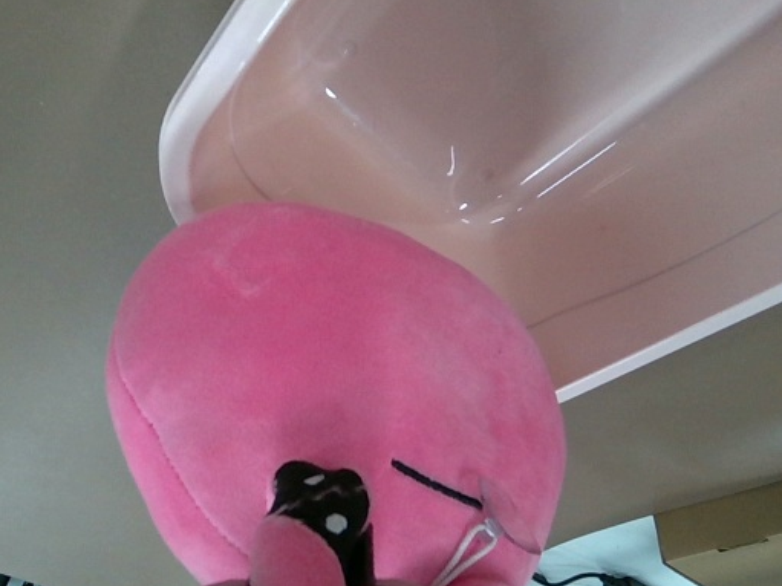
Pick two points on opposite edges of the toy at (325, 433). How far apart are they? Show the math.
Actual size ≈ 14.6 cm
Edges: (145, 503), (538, 352)
Size in the image = sqrt((538 - 145)^2 + (503 - 352)^2) = 421 px
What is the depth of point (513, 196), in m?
0.372
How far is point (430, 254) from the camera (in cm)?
22.0
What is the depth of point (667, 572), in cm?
83.0
